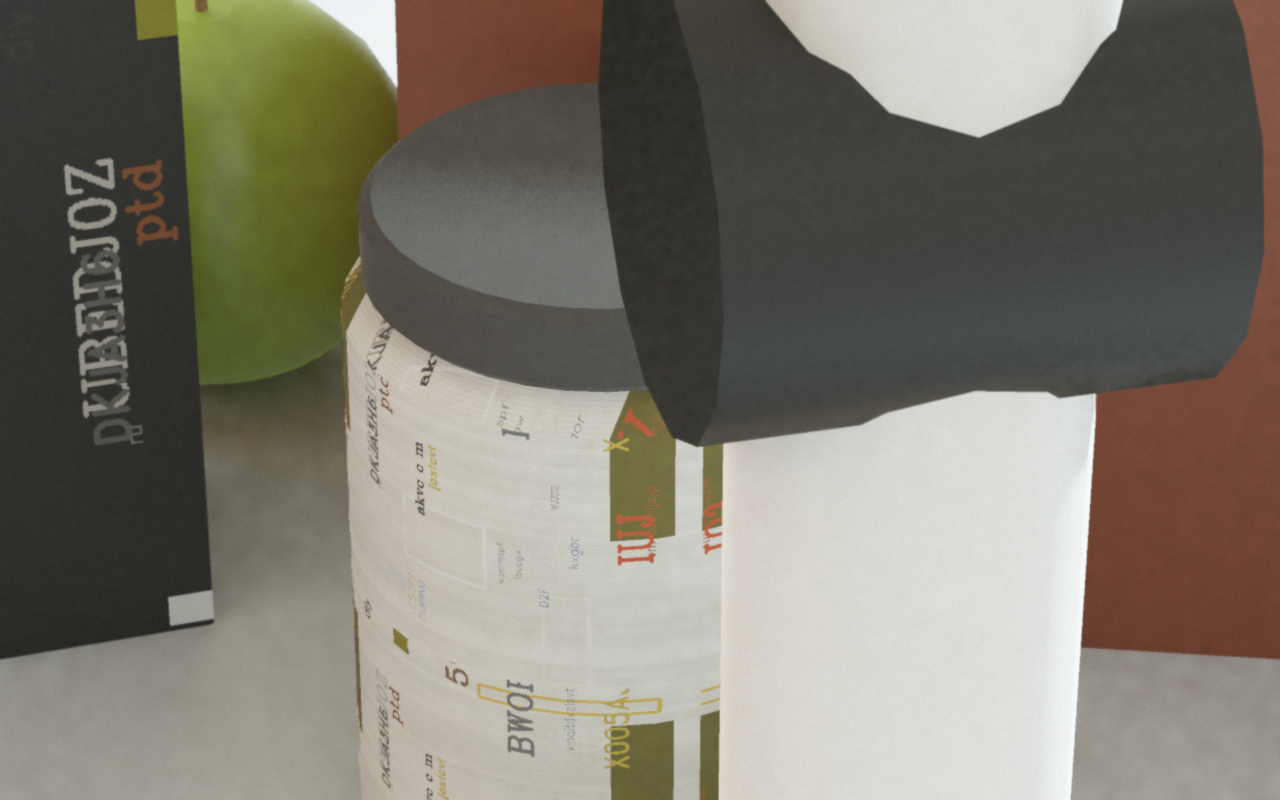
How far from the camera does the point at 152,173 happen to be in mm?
755

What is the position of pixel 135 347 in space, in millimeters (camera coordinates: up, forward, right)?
(9, 772, -89)

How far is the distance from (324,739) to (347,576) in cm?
5.2

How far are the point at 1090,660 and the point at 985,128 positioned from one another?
0.966 feet

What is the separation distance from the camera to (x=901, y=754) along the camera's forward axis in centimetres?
56.8

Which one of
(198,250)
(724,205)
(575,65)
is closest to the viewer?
(724,205)

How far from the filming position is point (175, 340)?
77.4 centimetres

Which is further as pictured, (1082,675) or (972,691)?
(1082,675)

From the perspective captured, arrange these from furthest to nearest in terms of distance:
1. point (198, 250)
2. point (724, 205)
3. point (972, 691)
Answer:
point (198, 250), point (972, 691), point (724, 205)

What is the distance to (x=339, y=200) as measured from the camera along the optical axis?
842 mm

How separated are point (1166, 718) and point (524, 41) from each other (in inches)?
6.63

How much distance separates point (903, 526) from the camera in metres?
0.549

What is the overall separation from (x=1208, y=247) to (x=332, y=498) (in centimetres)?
34.4

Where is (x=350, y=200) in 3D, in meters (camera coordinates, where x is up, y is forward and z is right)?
(0.039, 0.845, -0.056)

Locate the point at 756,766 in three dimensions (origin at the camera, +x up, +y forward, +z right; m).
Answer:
(-0.049, 0.582, 0.016)

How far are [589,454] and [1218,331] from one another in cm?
15.7

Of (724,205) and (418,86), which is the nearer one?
(724,205)

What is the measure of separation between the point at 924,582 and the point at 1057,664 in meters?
0.029

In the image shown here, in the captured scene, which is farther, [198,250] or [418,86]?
[198,250]

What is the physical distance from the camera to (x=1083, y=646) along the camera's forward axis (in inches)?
31.58

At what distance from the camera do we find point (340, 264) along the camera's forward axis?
847mm

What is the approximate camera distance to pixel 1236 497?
0.782 metres

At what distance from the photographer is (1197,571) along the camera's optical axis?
791 mm
